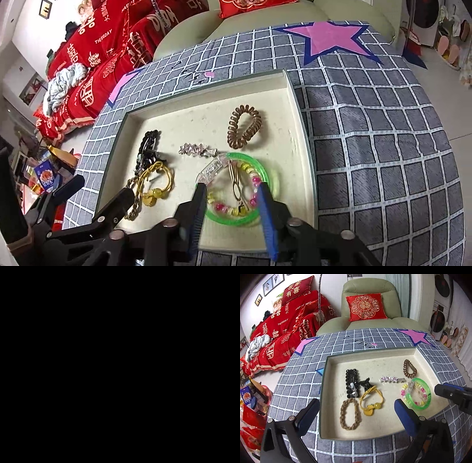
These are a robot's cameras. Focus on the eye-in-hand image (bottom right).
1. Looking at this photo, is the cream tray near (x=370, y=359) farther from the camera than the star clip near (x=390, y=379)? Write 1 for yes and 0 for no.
1
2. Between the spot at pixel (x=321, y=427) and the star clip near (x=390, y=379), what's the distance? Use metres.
0.184 metres
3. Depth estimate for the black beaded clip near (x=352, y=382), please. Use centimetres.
19.9 centimetres
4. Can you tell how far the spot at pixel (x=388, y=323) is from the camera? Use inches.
27.2 inches
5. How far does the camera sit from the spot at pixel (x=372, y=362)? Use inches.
10.0 inches
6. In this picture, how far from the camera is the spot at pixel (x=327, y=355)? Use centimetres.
30.0 centimetres
